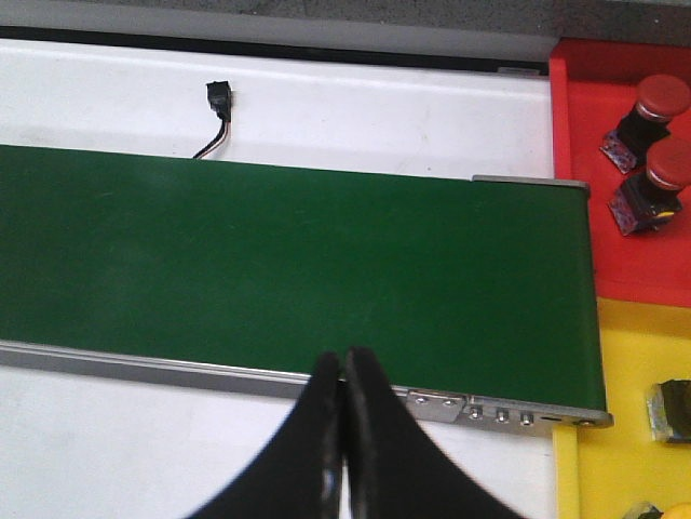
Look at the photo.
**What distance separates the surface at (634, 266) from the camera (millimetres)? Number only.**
405

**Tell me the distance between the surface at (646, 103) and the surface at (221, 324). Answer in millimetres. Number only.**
335

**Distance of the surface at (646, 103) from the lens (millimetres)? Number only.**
387

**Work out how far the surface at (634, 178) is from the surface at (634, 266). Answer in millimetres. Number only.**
66

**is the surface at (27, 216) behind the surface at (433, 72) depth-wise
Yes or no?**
no

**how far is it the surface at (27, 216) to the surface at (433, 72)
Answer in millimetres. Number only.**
367

